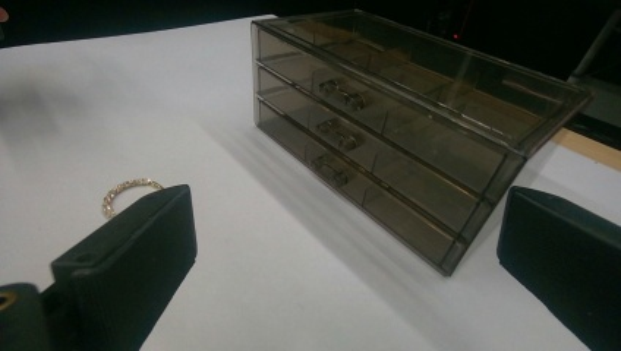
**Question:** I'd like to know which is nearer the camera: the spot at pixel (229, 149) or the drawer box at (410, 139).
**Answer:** the drawer box at (410, 139)

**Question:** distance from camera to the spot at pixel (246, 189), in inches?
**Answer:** approximately 10.5in

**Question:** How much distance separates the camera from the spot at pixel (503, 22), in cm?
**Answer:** approximately 155.2cm

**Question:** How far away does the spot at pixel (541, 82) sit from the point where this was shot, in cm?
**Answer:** approximately 23.3cm

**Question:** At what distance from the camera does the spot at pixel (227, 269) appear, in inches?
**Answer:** approximately 8.1in

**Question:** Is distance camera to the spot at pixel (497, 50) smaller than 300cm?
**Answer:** yes

